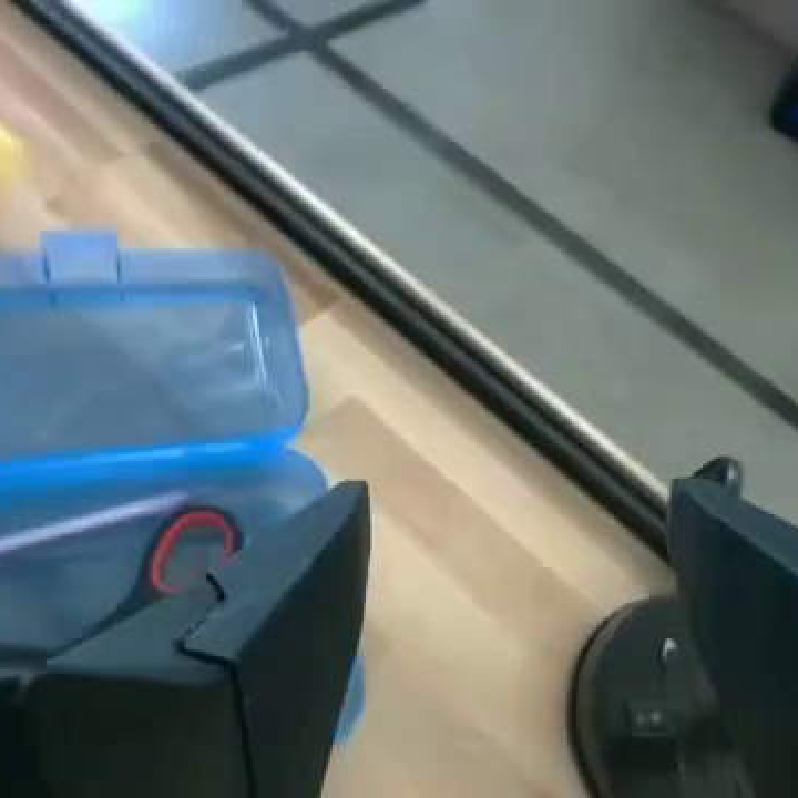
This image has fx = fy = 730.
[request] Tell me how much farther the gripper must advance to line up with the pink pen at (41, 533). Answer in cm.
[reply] 18.9 centimetres
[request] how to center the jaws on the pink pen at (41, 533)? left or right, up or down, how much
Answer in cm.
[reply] left by 20.7 centimetres; down by 11.8 centimetres
